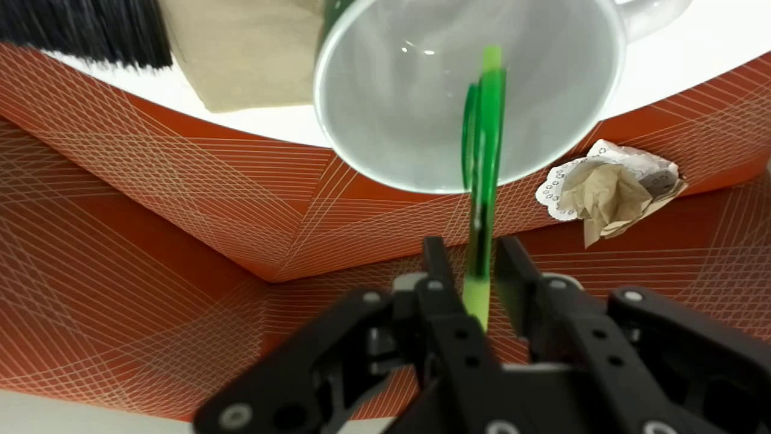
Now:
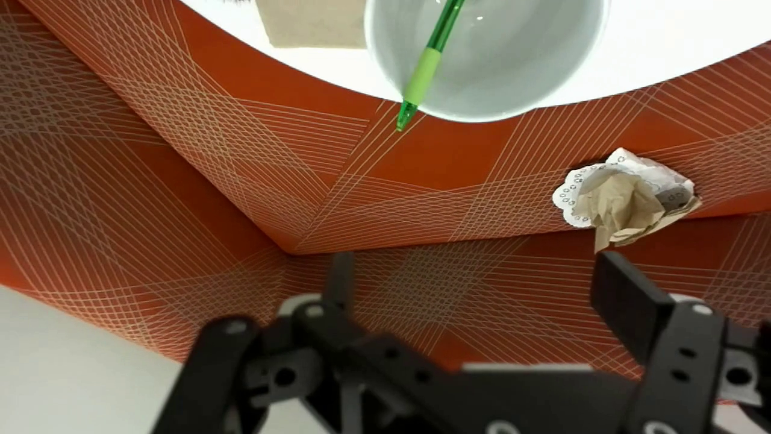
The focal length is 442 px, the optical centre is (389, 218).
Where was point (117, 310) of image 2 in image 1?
[88, 382]
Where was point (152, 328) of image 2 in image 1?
[131, 392]
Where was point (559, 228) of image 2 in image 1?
[545, 223]
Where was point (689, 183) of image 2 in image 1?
[673, 166]
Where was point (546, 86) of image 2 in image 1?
[546, 146]
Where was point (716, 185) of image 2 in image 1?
[699, 163]
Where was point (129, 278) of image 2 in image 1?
[97, 345]
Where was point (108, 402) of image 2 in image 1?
out of view
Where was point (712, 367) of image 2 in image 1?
on the gripper
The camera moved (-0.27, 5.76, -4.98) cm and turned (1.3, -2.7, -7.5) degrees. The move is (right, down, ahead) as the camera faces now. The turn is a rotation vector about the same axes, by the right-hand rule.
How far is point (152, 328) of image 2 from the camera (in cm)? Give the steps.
Same point in image 1: (131, 392)
Lens distortion: small
Without the rotation = (131, 392) rotated by (-1.3, 2.7, 7.5) degrees = (136, 365)
Shift in y = 365 - 328 = 37 px
Pixels from centre = 365 - 218 = 147 px
Depth = (focal length × move down - pixels from centre × move ahead) / shift = (442 × 5.76 - 147 × (-4.98)) / 37 = (2545.92 - (-732.06)) / 37 = 3277.98 / 37 = 88.6 cm
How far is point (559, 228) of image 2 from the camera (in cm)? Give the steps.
Same point in image 1: (545, 223)
Lens distortion: small
Without the rotation = (545, 223) rotated by (-1.3, 2.7, 7.5) degrees = (566, 255)
Shift in y = 255 - 228 = 27 px
Pixels from centre = 255 - 218 = 37 px
Depth = (focal length × move down - pixels from centre × move ahead) / shift = (442 × 5.76 - 37 × (-4.98)) / 27 = (2545.92 - (-184.26)) / 27 = 2730.18 / 27 = 101.1 cm
